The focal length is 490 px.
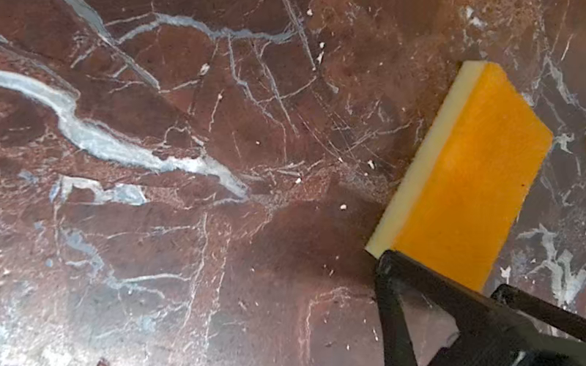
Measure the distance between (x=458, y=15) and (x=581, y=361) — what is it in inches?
6.76

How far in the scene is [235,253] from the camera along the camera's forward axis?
227 millimetres

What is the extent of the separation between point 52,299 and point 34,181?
4.4 centimetres

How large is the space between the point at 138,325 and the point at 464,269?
0.174m

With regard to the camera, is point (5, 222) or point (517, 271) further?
point (517, 271)

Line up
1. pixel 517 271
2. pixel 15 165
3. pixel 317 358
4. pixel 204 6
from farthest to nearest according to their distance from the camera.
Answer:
pixel 517 271
pixel 317 358
pixel 204 6
pixel 15 165

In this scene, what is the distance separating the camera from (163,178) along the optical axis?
0.203 m

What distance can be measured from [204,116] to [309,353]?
0.126m

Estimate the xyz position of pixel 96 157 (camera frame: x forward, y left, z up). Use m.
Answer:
(0.187, 0.077, 0.010)

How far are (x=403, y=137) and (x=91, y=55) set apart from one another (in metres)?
0.165

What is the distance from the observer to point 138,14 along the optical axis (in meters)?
0.185

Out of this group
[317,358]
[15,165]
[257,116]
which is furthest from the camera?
[317,358]

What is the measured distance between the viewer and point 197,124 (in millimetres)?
206

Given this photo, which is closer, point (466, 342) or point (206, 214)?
point (466, 342)

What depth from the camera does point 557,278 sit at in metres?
0.363

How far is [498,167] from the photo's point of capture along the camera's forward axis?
28.2cm

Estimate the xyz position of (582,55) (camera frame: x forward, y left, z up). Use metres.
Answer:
(0.340, -0.193, 0.082)

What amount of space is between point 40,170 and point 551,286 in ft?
1.092

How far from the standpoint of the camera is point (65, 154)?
0.181m

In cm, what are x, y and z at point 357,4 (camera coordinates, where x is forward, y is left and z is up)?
(23.9, -3.1, 8.3)

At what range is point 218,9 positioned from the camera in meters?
0.202

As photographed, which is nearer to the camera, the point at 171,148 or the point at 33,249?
the point at 33,249

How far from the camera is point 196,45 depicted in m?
0.200
